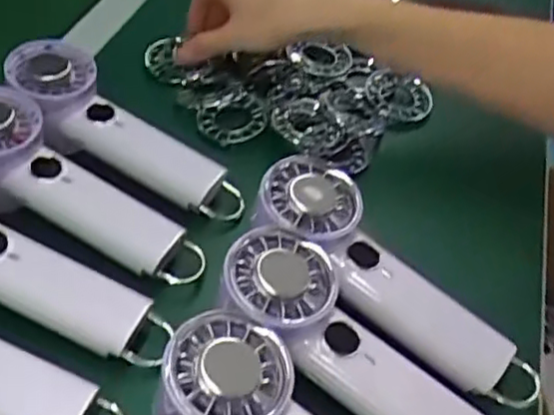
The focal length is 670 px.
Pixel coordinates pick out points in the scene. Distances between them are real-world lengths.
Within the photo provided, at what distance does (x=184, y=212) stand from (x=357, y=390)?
6.60 inches

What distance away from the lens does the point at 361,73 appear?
624 millimetres

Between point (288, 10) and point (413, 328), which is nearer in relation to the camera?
point (413, 328)

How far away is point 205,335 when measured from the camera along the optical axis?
0.329 m

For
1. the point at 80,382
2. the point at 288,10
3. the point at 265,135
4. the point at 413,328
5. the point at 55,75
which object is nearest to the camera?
the point at 80,382

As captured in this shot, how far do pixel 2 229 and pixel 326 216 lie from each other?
0.192 metres

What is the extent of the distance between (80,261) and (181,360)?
107 mm

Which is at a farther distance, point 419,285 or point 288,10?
point 288,10

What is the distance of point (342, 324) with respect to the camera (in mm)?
367

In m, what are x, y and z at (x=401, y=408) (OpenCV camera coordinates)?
(0.065, 0.105, 0.356)

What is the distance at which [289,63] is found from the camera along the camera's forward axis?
58.9cm

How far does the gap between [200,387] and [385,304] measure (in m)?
0.128

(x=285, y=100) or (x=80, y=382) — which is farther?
(x=285, y=100)

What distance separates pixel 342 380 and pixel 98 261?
158 mm

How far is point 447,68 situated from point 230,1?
19.9cm

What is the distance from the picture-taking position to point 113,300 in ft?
1.249

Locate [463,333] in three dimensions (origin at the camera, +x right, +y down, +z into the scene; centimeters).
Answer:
(10.7, 7.2, 39.2)

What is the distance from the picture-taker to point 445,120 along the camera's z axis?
24.21 inches

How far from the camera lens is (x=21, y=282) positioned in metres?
0.376

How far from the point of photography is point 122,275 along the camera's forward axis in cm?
39.6

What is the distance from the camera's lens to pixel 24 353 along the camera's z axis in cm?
34.6

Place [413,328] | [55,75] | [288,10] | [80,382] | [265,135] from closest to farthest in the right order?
[80,382], [413,328], [55,75], [265,135], [288,10]

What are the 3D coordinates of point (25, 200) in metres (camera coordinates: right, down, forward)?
(-0.159, -0.005, 0.420)
